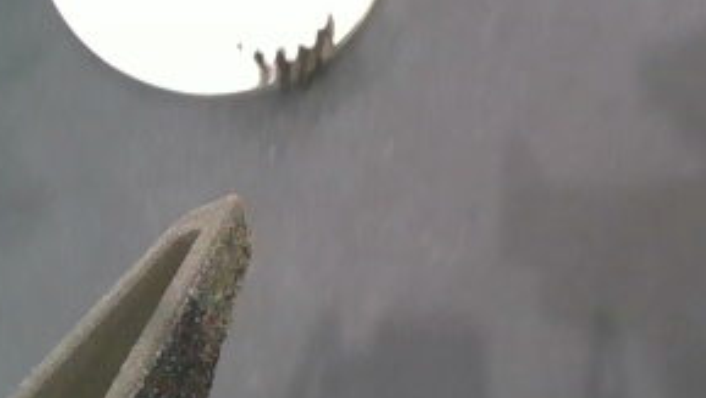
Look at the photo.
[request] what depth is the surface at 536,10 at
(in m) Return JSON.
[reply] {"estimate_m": 0.318}
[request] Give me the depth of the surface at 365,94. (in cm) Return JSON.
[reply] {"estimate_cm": 32.0}
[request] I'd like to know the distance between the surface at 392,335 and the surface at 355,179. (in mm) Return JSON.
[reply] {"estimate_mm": 63}
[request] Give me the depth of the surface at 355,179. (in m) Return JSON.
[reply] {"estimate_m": 0.316}
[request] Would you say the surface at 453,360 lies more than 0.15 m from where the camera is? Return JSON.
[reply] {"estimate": true}
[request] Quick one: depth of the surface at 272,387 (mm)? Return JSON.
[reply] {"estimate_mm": 307}
